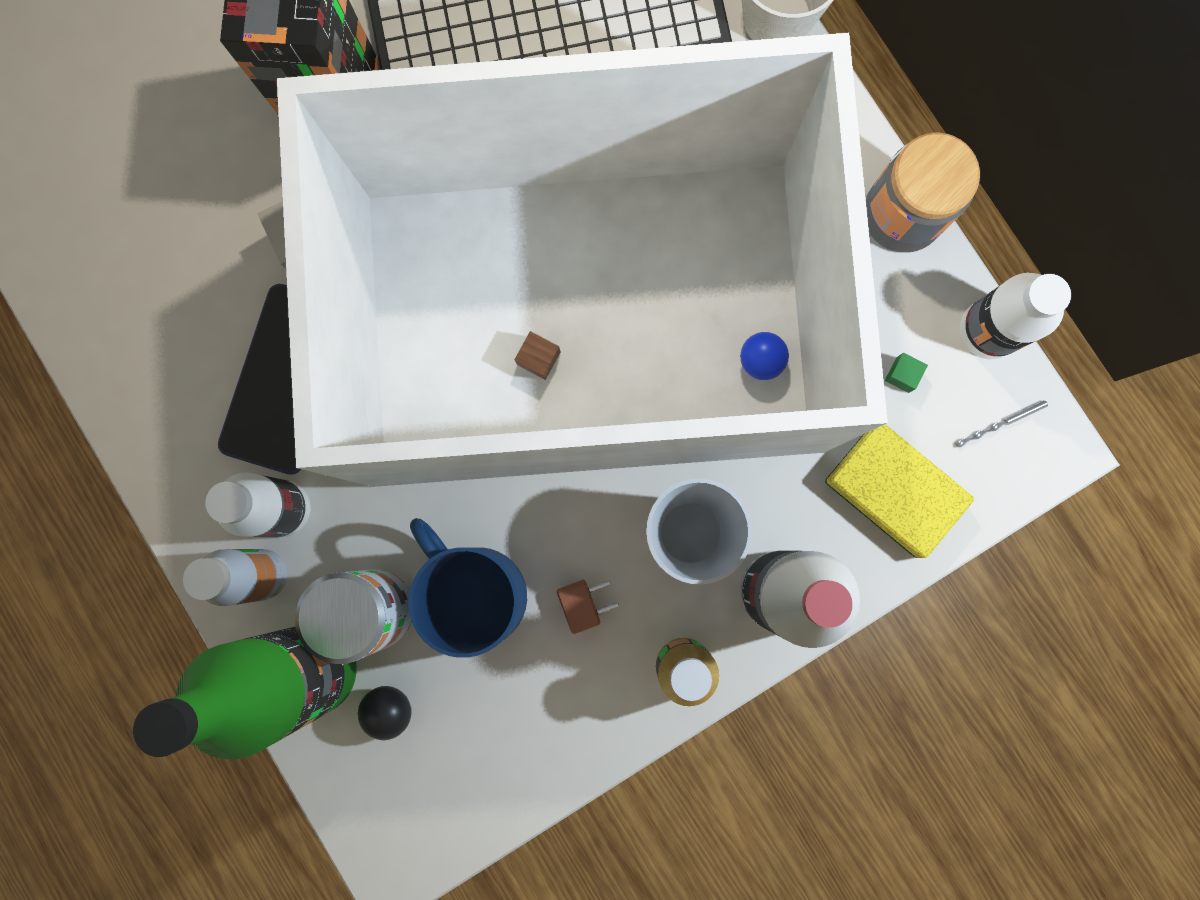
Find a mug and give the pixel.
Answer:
[464,596]

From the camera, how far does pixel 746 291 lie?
3.046 ft

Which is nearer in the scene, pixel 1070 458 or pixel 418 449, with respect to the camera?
pixel 418 449

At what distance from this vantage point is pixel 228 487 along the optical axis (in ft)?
2.60

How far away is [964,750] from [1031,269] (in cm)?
68.6

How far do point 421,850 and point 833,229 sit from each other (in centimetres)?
58.7

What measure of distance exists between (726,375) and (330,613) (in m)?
0.38

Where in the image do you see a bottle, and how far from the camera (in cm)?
(801,596), 72.4 cm

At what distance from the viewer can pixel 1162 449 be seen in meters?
1.54

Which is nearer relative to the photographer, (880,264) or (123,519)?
(880,264)

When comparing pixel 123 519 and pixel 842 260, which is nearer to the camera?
pixel 842 260

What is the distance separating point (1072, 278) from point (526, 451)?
42.39 inches

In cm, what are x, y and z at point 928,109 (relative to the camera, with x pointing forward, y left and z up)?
(159.4, -47.8, 49.6)

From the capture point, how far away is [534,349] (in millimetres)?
899

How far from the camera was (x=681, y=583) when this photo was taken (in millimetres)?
910

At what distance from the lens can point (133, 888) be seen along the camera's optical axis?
1515 millimetres

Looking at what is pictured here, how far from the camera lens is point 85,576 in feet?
5.10

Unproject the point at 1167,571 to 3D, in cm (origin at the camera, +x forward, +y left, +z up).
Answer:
(152.9, -79.3, -17.0)

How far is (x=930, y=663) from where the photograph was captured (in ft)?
5.00
